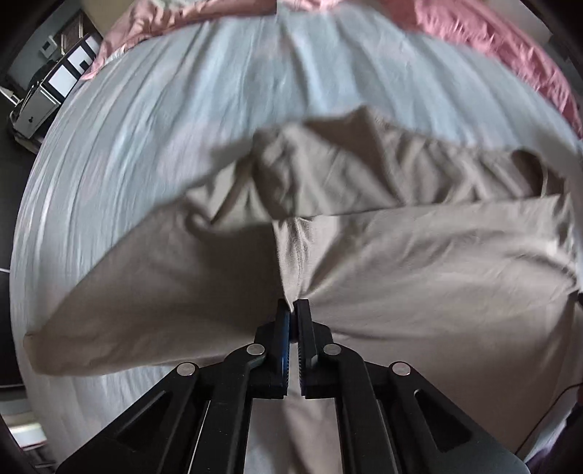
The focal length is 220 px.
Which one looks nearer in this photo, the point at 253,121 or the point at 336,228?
the point at 336,228

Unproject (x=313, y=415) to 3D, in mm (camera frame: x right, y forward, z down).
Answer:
(16, 118, 113)

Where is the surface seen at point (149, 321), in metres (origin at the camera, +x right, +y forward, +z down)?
(-0.108, 0.140, 0.058)

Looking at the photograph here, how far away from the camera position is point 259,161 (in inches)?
5.66

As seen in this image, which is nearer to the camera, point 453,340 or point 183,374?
point 183,374

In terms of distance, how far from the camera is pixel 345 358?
68mm

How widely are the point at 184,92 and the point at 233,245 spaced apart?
0.633 feet

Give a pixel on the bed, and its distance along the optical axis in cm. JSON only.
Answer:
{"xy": [145, 128], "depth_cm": 18.0}

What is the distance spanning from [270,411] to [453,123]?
29.3 centimetres

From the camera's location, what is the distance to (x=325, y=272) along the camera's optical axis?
0.424 feet

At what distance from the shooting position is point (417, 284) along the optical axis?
126 millimetres

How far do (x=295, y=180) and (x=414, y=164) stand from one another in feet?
0.316

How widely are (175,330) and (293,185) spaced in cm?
12.9

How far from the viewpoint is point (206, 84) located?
0.607 feet

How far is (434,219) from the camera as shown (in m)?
0.133

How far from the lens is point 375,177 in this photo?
0.480 feet

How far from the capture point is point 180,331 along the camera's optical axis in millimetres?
136

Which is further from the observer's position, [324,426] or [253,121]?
[253,121]
